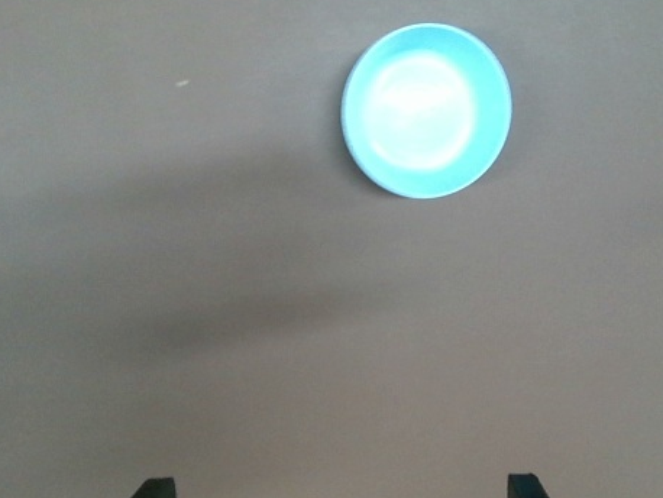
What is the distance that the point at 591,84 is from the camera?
16.89 inches

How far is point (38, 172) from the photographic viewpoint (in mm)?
443

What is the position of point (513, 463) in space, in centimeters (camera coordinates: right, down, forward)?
(16.9, 20.0, 49.6)

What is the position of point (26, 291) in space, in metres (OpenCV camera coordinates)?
(-0.240, 0.035, 0.462)

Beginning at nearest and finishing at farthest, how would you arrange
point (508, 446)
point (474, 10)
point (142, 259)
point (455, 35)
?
point (455, 35)
point (474, 10)
point (142, 259)
point (508, 446)

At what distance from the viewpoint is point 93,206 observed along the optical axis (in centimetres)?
44.8

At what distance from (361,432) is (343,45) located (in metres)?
0.320

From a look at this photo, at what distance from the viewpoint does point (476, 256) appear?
457 mm

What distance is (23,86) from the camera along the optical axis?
430 millimetres

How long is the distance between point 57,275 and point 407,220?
28.1 centimetres

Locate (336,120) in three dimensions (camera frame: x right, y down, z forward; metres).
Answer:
(0.005, -0.097, 0.436)

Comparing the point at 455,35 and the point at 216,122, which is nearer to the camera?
the point at 455,35

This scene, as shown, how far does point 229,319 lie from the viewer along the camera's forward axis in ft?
1.532

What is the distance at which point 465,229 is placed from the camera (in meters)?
0.452

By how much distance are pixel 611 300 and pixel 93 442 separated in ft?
1.523

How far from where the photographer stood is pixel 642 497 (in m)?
0.506

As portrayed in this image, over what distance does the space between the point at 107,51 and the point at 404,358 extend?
0.328 meters

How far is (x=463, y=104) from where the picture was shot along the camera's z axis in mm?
430

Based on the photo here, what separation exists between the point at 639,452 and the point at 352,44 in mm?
447

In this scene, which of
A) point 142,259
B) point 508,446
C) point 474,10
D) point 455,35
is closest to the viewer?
point 455,35

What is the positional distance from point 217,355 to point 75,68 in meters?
0.241

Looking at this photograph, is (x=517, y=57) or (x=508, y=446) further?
(x=508, y=446)
